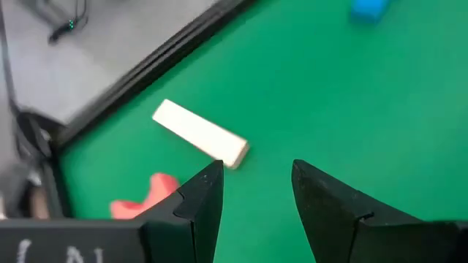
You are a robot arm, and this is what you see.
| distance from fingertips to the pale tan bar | 16 cm |
